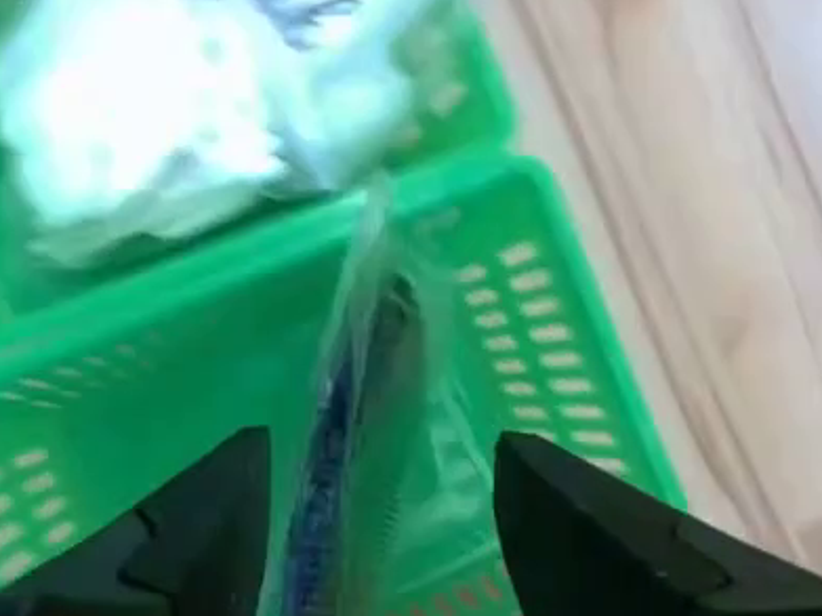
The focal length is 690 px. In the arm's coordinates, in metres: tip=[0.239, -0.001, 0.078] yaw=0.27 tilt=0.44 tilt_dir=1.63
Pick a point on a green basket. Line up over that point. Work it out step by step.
Green basket: pixel (49, 438)
Where the gripper would land: (322, 420)
Offset right in the picture ≈ -0.076 m
Offset up in the picture ≈ -0.005 m
Picture right, in the arm's axes = (cos(yaw), sin(yaw)) = (cos(0.27), sin(0.27)) = (0.964, 0.267)
Picture up, in the arm's axes = (-sin(yaw), cos(yaw)) = (-0.267, 0.964)
Move = offset right × picture right + offset up × picture up = -0.076 × (0.964, 0.267) + (-0.005) × (-0.267, 0.964) = (-0.072, -0.025) m
Target = tip + move = (0.239, -0.001) + (-0.072, -0.025) = (0.167, -0.026) m
Length of the move = √((-0.072)² + (-0.025)²) = 0.076 m
Lined up already (within 0.02 m)? 0.076 ≥ 0.02, so no
